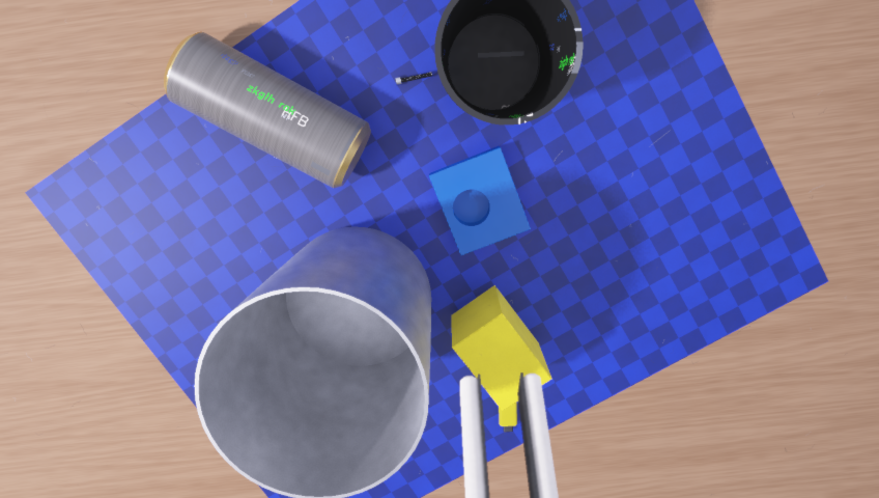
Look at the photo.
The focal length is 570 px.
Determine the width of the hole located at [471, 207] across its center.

2.8 centimetres.

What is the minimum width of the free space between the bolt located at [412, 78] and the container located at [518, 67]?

0.9 centimetres.

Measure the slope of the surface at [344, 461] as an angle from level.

89°.

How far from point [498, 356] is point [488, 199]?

11.5 centimetres.

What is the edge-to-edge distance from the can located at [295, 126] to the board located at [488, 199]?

5.2 centimetres.

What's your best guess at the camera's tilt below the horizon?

76°.

